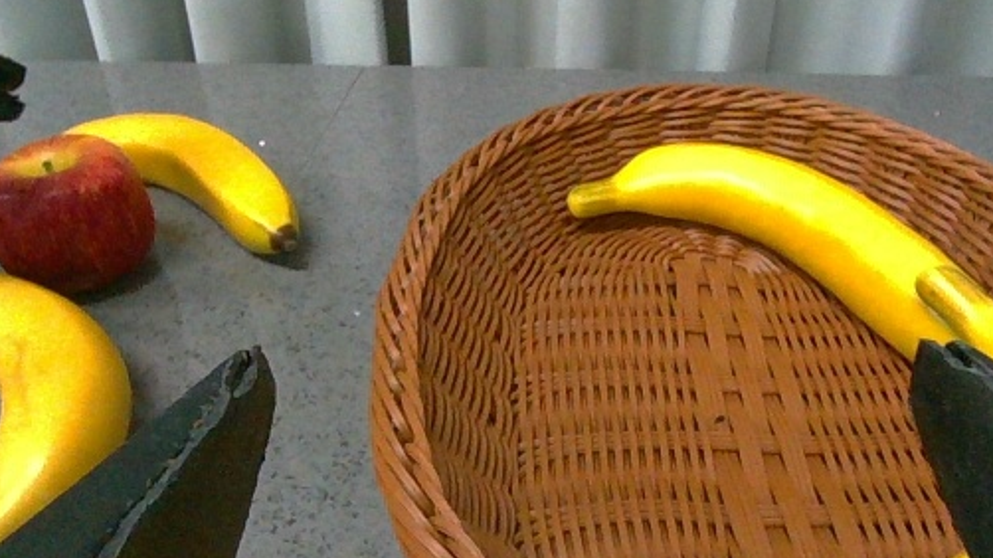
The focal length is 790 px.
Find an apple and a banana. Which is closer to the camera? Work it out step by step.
Apple: pixel (64, 212), depth ≈ 34.2 cm
Banana: pixel (188, 157), depth ≈ 41.9 cm
Comparison: 34.2 < 41.9
Closer: apple
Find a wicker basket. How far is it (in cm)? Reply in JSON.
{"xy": [645, 444], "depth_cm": 27.8}
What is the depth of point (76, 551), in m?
0.062
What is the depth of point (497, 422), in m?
0.280
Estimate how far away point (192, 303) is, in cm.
36.3
